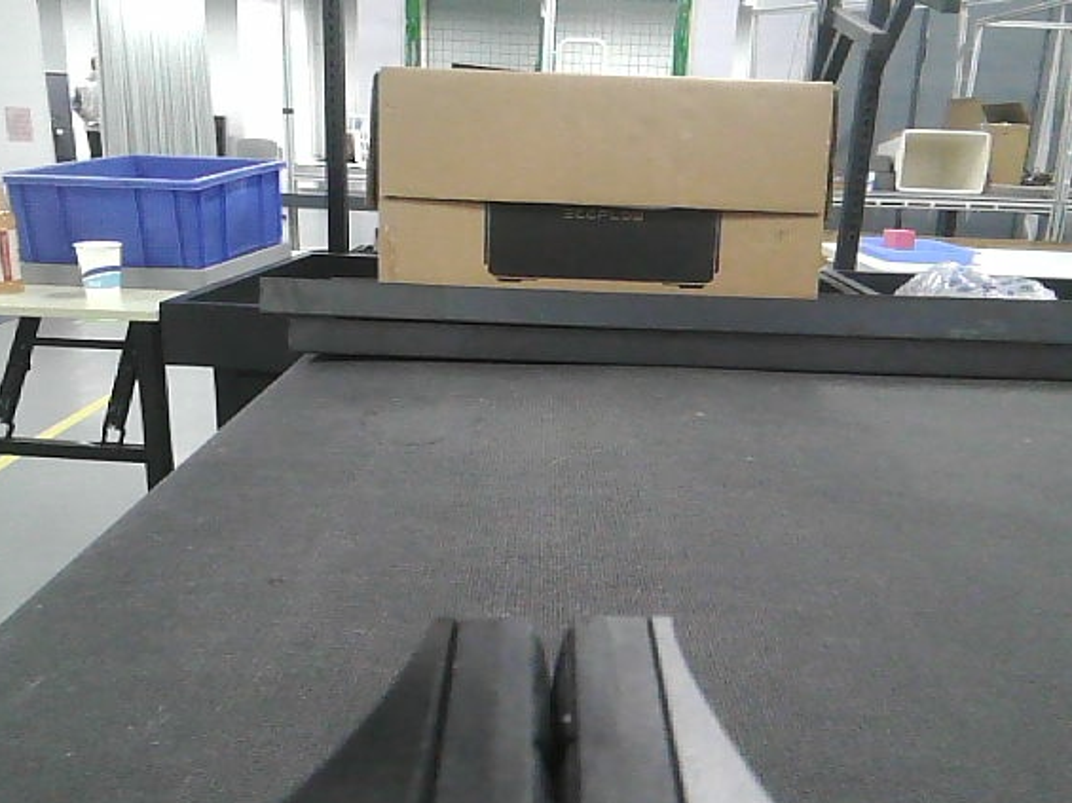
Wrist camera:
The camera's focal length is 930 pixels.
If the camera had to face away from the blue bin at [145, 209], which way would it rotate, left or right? right
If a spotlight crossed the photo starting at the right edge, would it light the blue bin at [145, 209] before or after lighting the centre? after
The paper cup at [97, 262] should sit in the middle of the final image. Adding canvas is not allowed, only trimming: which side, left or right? right
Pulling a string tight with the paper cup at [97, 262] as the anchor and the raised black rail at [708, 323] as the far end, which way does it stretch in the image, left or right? right
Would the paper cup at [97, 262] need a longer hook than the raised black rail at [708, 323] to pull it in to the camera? yes
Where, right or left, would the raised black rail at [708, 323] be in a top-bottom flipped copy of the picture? right
